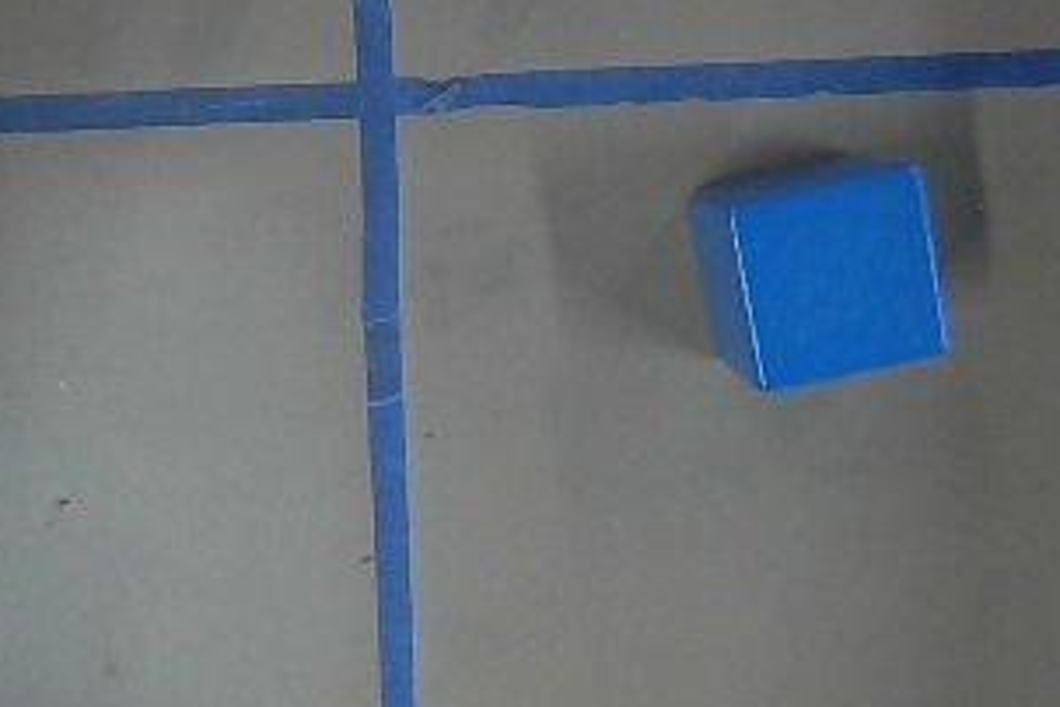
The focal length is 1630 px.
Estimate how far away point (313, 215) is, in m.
0.45
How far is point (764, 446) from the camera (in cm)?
46.7
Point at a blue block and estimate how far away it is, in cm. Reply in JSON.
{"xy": [823, 285], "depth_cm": 40.7}
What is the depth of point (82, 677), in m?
0.48
